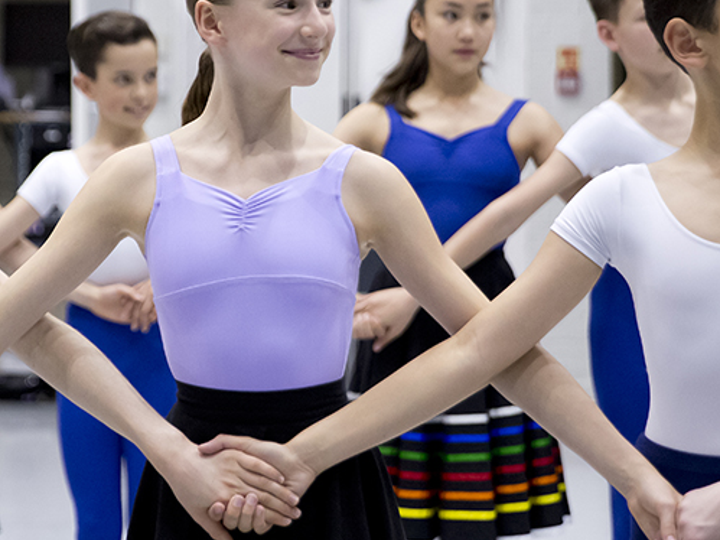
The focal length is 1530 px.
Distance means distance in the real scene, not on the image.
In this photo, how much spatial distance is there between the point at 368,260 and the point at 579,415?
74.6 inches

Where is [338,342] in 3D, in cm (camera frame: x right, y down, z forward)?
(-2, 8, 169)

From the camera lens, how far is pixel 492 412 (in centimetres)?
319

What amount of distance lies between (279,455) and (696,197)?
54 cm

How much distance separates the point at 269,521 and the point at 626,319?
1670mm

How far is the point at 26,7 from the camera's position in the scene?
9131mm

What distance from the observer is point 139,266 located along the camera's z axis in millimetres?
3284

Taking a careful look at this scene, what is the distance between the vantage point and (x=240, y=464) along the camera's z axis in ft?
5.20

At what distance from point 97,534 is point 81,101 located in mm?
5315

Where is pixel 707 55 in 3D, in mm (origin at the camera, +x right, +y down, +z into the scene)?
(385, -237, 1728)

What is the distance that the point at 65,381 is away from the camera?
169cm

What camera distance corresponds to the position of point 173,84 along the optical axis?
819cm

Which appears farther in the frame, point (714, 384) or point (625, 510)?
point (625, 510)

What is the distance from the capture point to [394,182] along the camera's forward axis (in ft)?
5.63

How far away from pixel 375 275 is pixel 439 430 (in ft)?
1.18

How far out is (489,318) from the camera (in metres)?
1.67

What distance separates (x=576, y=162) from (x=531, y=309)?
4.76 ft

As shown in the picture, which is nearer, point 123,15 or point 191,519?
point 191,519

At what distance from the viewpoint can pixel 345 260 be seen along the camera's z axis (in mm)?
1684

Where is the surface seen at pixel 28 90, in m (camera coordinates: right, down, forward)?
(-1.98, -1.07, 9.04)
